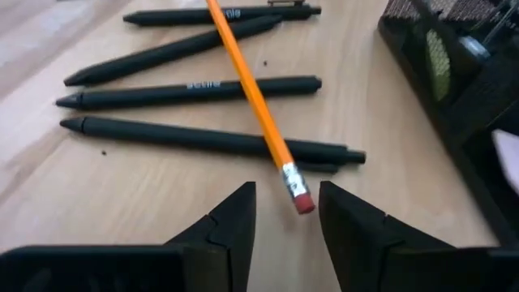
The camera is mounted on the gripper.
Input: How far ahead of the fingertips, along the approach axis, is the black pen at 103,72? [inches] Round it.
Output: About 2 inches along the axis.
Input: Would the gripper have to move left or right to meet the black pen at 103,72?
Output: Left, that's it.
